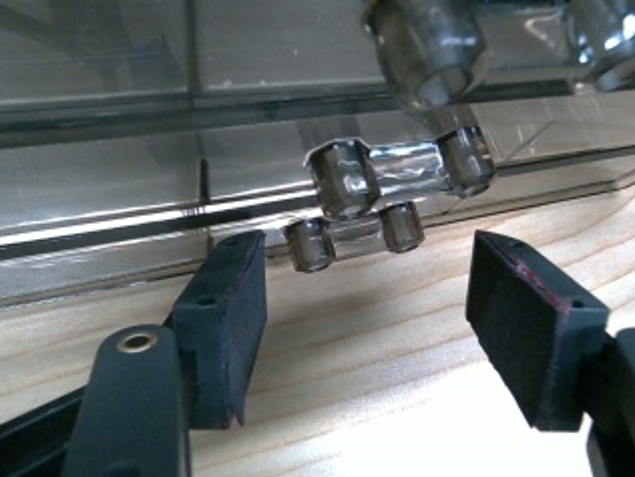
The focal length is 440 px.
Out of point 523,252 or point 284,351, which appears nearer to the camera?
point 523,252

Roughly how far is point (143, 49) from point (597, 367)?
81mm

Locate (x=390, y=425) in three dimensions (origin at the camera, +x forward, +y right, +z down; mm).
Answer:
(146, 25, 63)

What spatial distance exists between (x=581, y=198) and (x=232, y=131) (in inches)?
6.84

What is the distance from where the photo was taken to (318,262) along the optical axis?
9.9 centimetres

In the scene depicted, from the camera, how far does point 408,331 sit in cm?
16.7

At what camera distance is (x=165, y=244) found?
9.7 centimetres

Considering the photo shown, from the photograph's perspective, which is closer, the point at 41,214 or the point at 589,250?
the point at 41,214

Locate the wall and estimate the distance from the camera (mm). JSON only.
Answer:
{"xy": [101, 149], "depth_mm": 66}

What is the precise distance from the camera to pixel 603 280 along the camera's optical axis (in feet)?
0.618

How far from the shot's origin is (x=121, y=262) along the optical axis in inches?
3.81

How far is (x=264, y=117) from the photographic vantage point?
68mm

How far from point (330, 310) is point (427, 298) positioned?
47 mm

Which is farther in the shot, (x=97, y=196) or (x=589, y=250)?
(x=589, y=250)

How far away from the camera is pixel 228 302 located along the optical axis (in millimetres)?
72

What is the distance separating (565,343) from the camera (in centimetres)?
7.1

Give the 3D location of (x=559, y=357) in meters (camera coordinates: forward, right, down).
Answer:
(0.072, 0.041, 0.020)

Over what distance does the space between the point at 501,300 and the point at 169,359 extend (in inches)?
2.53
